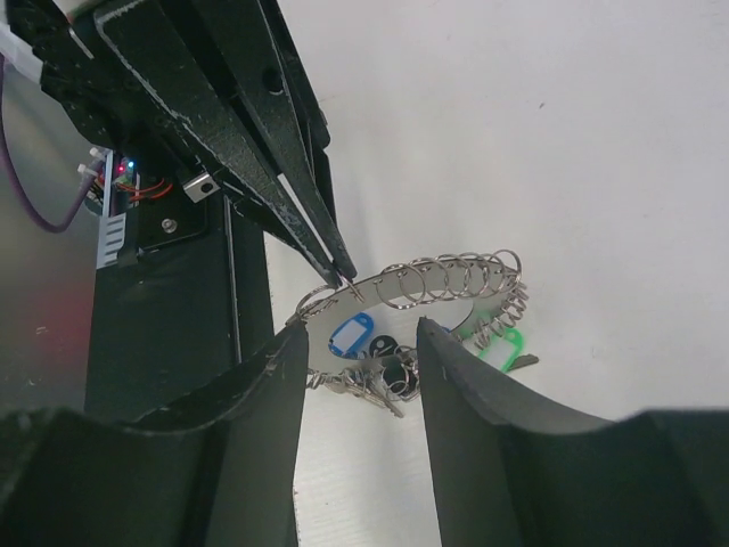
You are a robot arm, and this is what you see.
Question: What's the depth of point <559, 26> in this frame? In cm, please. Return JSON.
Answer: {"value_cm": 42.9}

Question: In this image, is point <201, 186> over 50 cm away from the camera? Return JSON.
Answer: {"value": false}

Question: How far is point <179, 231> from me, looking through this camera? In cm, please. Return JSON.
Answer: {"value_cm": 40.6}

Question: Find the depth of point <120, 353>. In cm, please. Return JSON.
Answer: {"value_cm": 37.2}

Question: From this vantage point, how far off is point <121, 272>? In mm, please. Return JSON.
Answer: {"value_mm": 405}

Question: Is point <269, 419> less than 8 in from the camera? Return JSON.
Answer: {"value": true}

